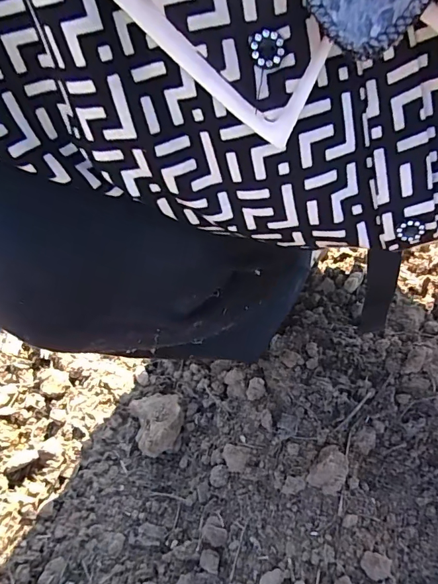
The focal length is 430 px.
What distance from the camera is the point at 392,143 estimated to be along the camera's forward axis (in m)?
0.180

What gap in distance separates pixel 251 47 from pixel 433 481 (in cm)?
42.0

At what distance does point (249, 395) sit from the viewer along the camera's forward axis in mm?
498

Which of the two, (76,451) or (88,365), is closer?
(76,451)

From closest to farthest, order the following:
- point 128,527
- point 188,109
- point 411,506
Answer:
point 188,109
point 411,506
point 128,527

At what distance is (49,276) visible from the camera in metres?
0.216

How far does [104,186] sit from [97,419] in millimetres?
392

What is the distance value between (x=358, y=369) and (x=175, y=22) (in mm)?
409

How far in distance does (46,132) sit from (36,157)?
14mm

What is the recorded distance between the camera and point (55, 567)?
1.319 ft

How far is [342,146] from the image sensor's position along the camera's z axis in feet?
0.596

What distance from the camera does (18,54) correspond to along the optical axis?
185 mm

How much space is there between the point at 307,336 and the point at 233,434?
152 millimetres

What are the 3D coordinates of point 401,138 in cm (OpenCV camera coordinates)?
(7.6, -6.2, 17.9)

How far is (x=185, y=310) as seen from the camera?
0.258 m

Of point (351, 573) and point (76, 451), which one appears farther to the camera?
point (76, 451)

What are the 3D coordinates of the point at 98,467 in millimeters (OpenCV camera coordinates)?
(-138, 203, 480)

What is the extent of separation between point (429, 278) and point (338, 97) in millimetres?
466

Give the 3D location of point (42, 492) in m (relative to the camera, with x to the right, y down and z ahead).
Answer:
(-0.197, 0.226, 0.470)

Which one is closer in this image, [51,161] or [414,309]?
[51,161]

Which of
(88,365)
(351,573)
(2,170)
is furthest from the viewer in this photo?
(88,365)

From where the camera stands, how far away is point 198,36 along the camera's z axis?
158 millimetres

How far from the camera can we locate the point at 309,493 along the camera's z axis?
1.305ft
